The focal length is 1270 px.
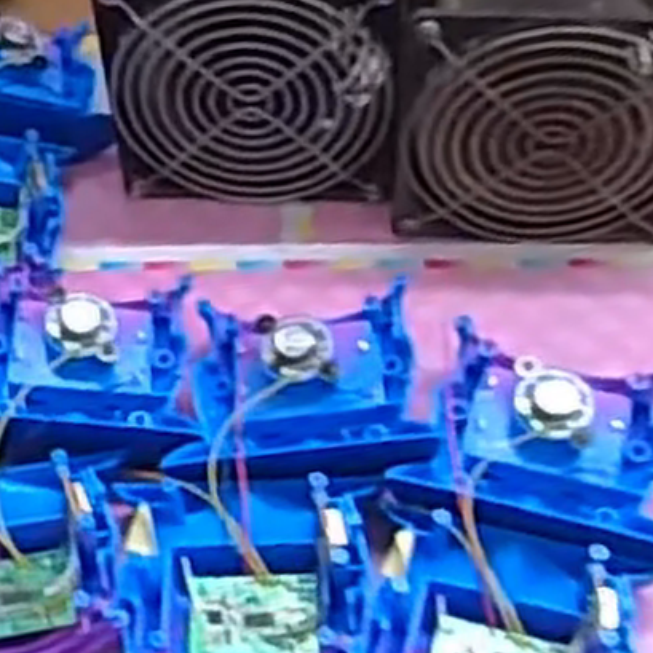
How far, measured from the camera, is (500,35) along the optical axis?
46.9 centimetres

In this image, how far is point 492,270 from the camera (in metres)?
0.548

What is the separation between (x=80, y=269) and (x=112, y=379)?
0.082 m

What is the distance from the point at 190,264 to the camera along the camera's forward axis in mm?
550

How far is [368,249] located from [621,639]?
211mm

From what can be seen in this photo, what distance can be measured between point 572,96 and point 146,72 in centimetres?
16.8

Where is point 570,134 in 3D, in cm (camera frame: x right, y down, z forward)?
(9.4, -7.4, 50.3)

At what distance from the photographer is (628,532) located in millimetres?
431

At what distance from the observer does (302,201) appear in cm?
57.3

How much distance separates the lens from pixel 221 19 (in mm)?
490

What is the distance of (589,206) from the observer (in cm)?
53.8

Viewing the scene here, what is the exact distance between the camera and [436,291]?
1.790ft

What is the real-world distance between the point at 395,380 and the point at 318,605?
96mm

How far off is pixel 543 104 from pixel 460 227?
73 millimetres

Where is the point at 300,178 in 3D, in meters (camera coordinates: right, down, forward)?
(-0.012, -0.064, 0.555)

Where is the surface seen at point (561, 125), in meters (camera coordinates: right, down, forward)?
(0.090, -0.077, 0.501)

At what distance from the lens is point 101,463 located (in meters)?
0.451

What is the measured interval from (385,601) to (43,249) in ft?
0.711
